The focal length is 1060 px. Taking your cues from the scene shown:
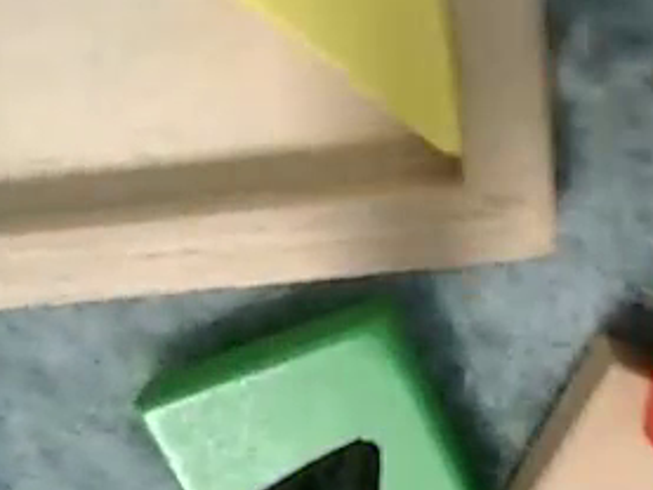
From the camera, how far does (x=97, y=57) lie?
0.130 meters

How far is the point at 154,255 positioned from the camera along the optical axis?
0.131 m

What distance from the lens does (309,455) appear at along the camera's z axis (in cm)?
13.9

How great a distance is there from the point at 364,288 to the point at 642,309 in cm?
3.7

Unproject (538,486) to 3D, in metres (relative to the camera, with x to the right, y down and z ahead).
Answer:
(0.028, 0.032, 0.137)

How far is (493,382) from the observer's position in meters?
0.144

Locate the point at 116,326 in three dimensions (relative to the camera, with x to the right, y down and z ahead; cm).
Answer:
(-2.8, 1.1, 14.6)

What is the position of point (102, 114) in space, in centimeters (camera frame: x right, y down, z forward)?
(-2.7, -1.6, 13.3)

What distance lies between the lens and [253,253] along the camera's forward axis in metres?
0.130

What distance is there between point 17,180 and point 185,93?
0.078 feet

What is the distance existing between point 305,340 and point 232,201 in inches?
0.78

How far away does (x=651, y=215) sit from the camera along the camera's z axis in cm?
13.3

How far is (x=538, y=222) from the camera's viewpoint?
12.5 cm

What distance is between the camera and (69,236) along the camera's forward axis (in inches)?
5.16

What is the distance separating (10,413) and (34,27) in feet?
0.178

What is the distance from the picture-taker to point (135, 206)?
133 mm

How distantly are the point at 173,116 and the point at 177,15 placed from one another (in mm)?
12
